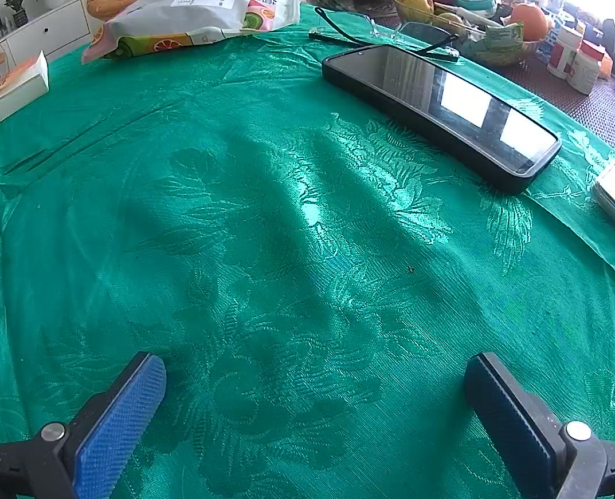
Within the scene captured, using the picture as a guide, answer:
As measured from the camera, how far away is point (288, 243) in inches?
5.47

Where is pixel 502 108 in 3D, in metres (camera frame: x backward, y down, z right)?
(-0.189, -0.092, 0.125)

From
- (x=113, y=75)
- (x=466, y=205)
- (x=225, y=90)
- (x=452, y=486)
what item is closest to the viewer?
(x=452, y=486)

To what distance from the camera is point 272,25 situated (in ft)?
0.858

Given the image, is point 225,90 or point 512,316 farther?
point 225,90

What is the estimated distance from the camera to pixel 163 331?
11.8 cm

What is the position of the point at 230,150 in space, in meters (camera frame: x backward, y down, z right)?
(-0.176, -0.052, -0.041)

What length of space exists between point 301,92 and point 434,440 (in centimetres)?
20.4

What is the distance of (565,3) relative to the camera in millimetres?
412

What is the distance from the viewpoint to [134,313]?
0.122 meters

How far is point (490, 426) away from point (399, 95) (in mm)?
181

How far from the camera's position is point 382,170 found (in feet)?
0.543

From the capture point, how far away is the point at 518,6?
362 millimetres

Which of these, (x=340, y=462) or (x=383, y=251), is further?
(x=383, y=251)

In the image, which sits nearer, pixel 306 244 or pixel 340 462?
pixel 340 462

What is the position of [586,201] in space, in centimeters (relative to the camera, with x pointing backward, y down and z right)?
(-15.5, -2.9, 16.0)

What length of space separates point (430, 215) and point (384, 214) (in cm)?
2.1

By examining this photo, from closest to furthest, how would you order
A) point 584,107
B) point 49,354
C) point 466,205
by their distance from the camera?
point 49,354 → point 466,205 → point 584,107

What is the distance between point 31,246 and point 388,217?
0.179 m

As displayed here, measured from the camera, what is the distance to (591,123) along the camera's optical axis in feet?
1.166

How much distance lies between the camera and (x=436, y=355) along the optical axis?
4.35 inches

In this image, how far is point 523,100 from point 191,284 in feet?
0.872

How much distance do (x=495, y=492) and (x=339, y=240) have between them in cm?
11.1
